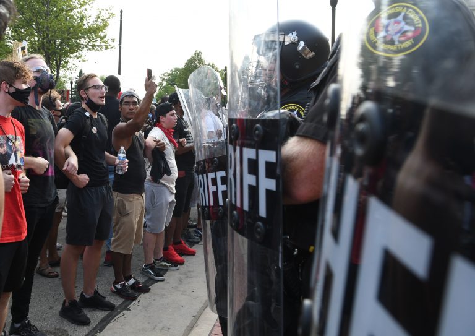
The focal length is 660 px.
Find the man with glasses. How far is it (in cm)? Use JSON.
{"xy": [86, 200], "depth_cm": 431.9}
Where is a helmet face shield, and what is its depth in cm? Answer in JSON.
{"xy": [263, 60], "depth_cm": 231.4}
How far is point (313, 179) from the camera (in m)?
2.13
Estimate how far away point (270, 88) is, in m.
2.28
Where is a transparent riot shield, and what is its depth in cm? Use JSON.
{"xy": [210, 179], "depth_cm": 291.6}
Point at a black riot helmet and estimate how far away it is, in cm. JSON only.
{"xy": [288, 54], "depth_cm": 308.0}
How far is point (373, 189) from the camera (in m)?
1.60
